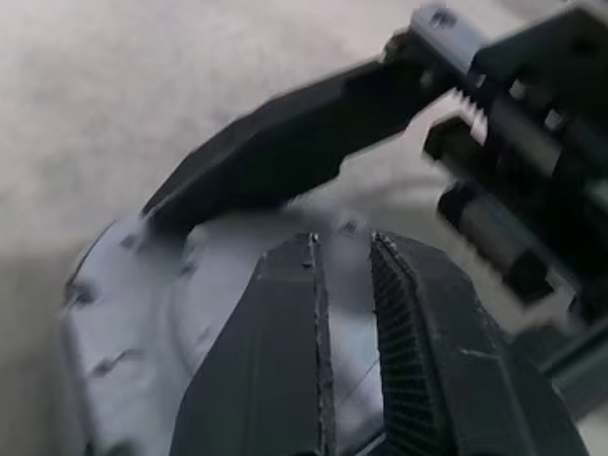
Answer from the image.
**Question:** Say the depth of the motor housing located at 113,342. Report lengths in centimetres.
**Answer:** 12.7cm

**Question:** Say the depth of the surface at 129,81. Report lengths in centimetres.
**Answer:** 22.6cm

**Question:** Say the depth of the surface at 35,209. Report lengths in centimetres.
**Answer:** 17.7cm

**Question:** Say the depth of the surface at 311,418. Report lengths in centimetres.
**Answer:** 6.3cm

